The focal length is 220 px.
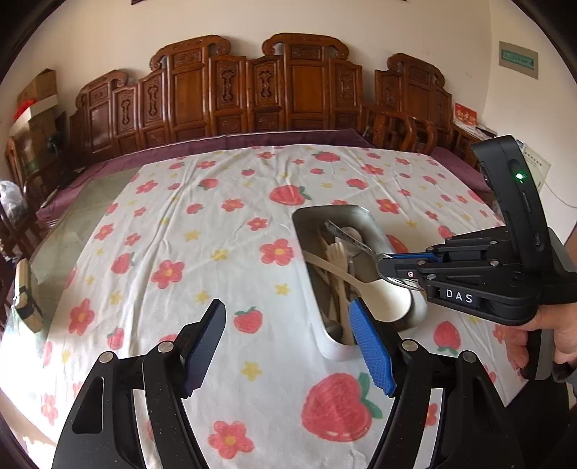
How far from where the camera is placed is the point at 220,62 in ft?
3.001

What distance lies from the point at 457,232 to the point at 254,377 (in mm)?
471

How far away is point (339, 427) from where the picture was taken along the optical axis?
162 millimetres

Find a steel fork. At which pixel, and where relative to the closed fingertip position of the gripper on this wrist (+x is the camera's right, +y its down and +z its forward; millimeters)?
[350, 238], offset (93, -45, 191)

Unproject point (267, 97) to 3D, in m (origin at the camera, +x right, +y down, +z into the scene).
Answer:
(-0.118, -0.853, 1.073)

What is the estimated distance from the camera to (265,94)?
3.483ft

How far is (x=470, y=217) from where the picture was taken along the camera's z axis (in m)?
0.428

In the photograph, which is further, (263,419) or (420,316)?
(420,316)

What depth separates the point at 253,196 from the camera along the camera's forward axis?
1.454 ft

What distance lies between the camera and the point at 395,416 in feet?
0.145

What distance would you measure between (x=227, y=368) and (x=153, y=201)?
41.3cm

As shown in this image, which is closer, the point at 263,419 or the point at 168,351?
the point at 168,351

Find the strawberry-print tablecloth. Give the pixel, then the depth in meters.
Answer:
(216,224), 0.379 meters

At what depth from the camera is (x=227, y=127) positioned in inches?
44.92

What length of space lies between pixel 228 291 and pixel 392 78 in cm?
158.4

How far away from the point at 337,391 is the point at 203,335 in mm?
177

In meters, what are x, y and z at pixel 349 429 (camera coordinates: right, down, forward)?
(0.062, 0.184, 0.159)

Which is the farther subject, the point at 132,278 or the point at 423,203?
the point at 423,203

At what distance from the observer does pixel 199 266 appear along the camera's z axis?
0.309 metres

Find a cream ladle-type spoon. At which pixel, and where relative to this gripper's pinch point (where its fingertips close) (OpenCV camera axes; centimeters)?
(388, 299), offset (11.9, 3.0, 11.0)
